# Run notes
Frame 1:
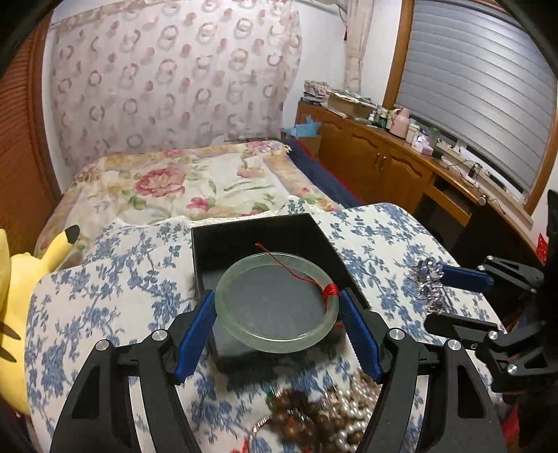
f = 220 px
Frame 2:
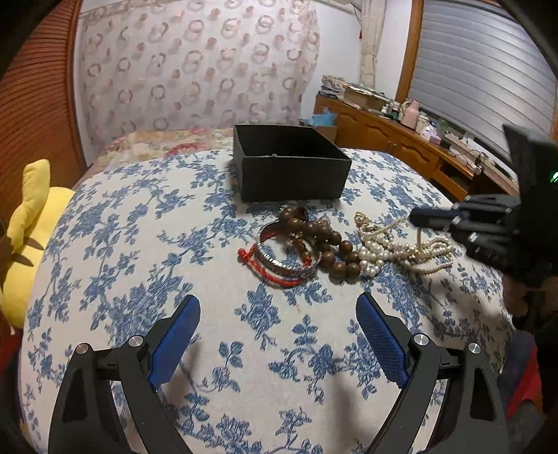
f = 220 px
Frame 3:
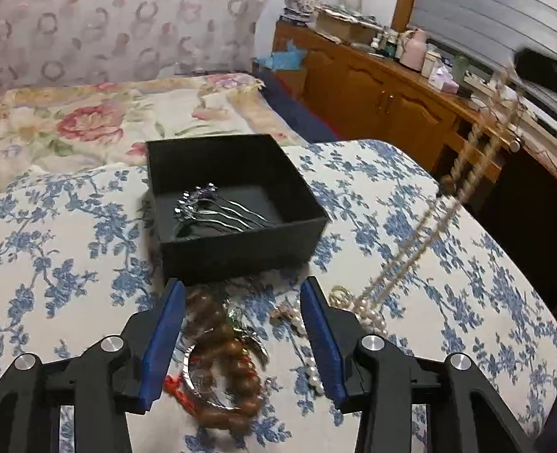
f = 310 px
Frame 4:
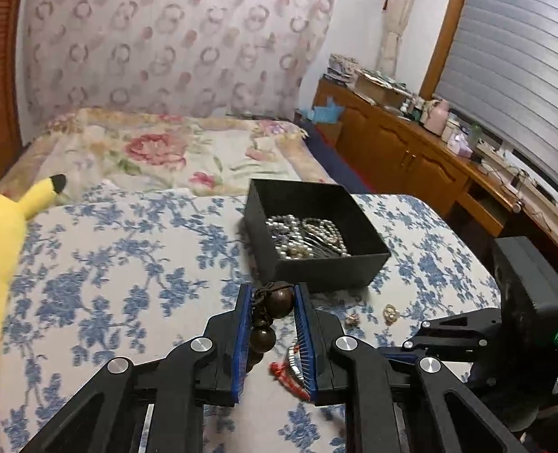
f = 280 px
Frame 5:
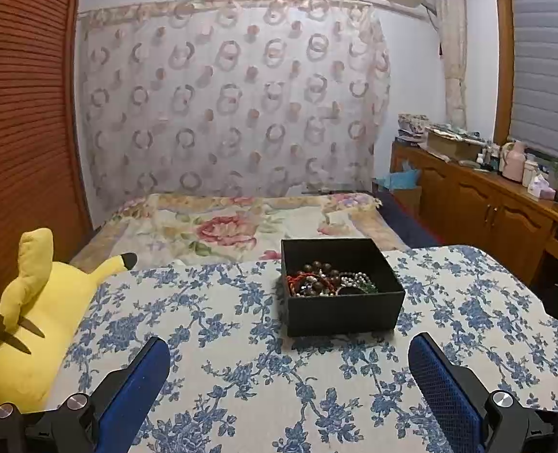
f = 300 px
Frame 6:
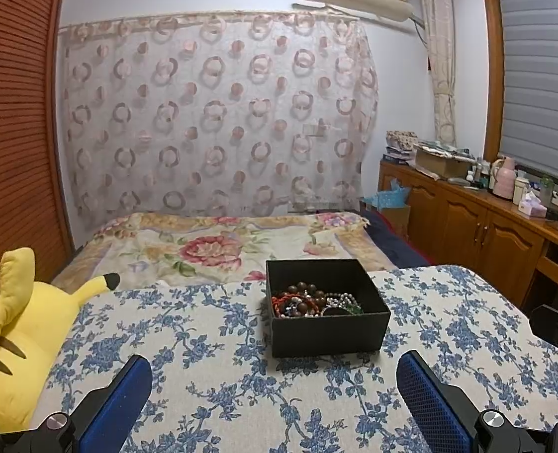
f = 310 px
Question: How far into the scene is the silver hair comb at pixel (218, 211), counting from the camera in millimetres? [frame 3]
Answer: About 289 mm from the camera.

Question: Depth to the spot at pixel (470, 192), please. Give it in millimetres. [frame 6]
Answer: I'd say 1483 mm.

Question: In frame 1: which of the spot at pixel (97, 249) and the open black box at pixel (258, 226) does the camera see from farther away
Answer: The farther one is the spot at pixel (97, 249).

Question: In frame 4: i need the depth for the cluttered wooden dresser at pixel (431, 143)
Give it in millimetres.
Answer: About 1321 mm from the camera.

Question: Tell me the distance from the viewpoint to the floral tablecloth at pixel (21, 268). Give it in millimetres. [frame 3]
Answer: I'd estimate 190 mm.

